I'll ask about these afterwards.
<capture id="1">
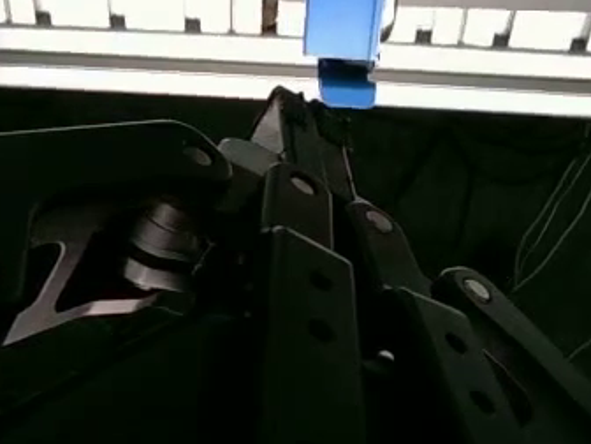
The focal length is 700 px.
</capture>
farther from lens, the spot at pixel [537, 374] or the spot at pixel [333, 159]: the spot at pixel [333, 159]
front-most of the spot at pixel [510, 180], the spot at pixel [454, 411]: the spot at pixel [454, 411]
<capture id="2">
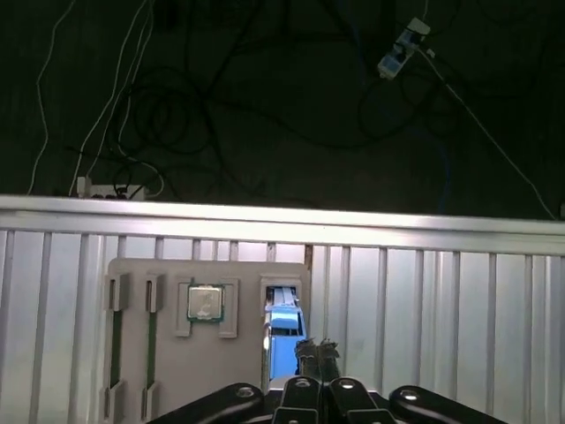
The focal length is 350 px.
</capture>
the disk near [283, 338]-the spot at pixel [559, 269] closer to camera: the disk near [283, 338]
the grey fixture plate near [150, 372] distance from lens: 35.1 cm
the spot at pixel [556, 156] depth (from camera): 123.6 cm
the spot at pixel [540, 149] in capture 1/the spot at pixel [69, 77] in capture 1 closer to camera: the spot at pixel [69, 77] in capture 1
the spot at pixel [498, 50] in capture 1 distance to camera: 36.2 cm
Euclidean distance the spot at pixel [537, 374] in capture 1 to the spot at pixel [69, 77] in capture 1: 32.2 cm
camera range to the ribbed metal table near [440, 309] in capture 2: 37.0 cm
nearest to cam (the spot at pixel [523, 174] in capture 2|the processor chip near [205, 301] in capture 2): the processor chip near [205, 301] in capture 2
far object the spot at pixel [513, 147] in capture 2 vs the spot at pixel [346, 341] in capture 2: the spot at pixel [513, 147] in capture 2
